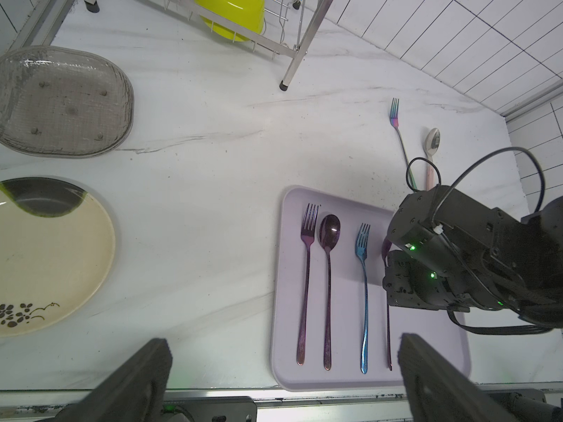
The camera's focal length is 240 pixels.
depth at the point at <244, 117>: 39 cm
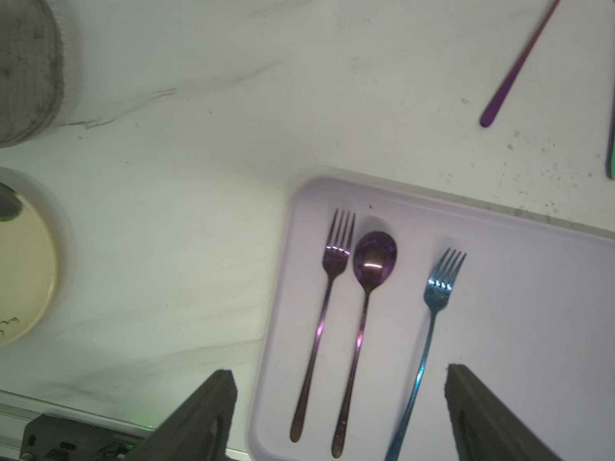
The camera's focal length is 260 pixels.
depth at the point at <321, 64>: 24 cm
